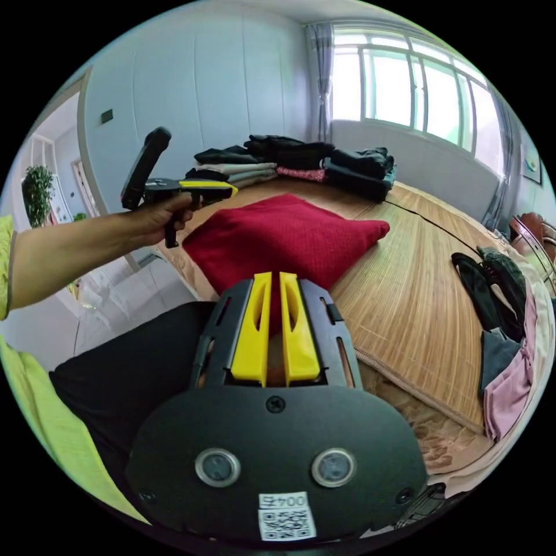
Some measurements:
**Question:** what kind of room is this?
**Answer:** It looks like a bedroom with a large window and curtains.

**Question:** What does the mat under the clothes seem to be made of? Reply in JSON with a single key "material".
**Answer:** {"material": "bamboo"}

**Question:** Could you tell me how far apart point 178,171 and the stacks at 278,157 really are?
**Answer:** 104.1 cm

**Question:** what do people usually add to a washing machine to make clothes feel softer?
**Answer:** Fabric softener

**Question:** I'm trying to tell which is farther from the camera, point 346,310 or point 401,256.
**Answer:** point 401,256

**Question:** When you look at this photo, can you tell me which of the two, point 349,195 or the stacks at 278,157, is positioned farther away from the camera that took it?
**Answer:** the stacks at 278,157

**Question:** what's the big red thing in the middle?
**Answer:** It's a piece of red fabric, probably a garment, laid out and folded.

